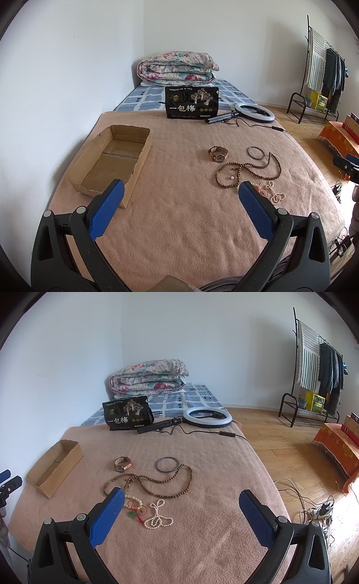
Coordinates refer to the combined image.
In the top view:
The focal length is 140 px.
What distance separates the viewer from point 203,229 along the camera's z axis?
0.804ft

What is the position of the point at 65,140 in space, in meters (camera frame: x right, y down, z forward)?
(-0.409, -0.005, 0.370)

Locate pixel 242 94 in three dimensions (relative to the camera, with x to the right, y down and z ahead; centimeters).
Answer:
(55.5, -42.1, 108.8)

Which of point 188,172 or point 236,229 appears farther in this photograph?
point 188,172

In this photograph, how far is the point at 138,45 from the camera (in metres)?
1.122

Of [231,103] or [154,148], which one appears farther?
[231,103]

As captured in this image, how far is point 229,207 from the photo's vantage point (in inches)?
11.17

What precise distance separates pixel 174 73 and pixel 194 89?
709 millimetres

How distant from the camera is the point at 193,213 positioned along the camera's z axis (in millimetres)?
279

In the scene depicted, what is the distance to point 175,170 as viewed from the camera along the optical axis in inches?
15.02

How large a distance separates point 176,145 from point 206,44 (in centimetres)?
148.7

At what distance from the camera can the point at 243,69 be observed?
4.926 feet

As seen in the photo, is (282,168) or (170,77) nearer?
(282,168)

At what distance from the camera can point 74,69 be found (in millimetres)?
369

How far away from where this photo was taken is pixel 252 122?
0.629m

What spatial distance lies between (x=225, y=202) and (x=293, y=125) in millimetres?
1732

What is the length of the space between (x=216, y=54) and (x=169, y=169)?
5.280 feet
